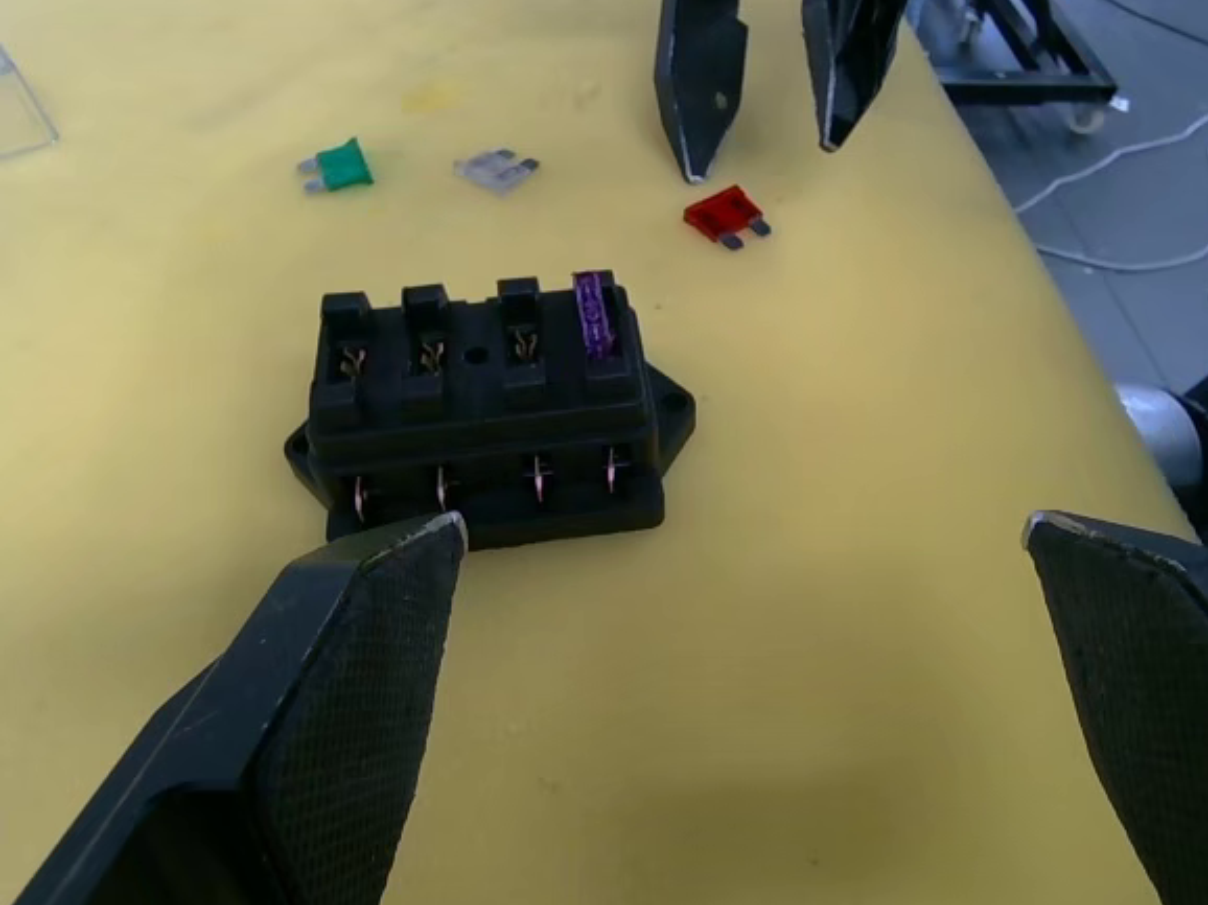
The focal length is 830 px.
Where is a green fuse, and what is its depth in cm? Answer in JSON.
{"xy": [337, 168], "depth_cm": 22.0}
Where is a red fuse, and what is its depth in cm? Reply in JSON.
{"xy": [726, 214], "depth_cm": 21.6}
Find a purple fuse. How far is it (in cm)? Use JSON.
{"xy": [596, 331], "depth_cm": 14.5}
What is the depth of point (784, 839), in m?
0.121
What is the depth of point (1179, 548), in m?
0.078
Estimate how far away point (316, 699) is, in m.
0.063
